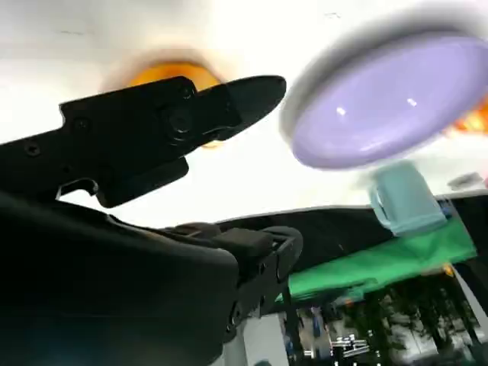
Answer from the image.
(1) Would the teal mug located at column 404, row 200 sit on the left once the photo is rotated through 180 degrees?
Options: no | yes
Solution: yes
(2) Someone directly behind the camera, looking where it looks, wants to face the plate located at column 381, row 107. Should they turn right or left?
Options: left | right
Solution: right
